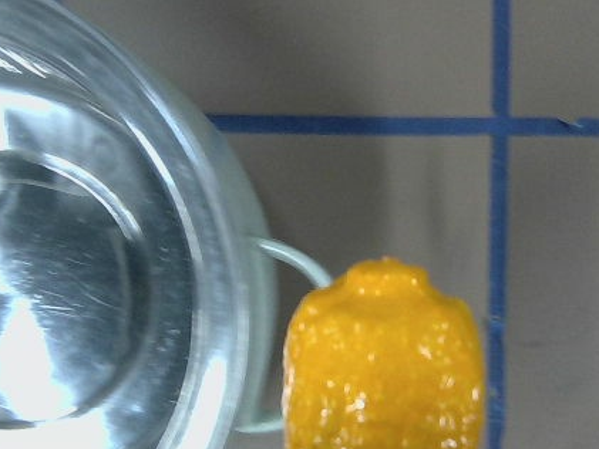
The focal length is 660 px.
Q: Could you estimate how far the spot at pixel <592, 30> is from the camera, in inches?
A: roughly 14.2 inches
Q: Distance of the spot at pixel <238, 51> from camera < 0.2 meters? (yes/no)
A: no
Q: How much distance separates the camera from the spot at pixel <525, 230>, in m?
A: roughly 0.360 meters
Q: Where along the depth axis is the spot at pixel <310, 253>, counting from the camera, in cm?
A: roughly 36.3 centimeters
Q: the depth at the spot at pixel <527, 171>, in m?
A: roughly 0.361 meters
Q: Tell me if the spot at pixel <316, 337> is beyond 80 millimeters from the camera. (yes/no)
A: yes
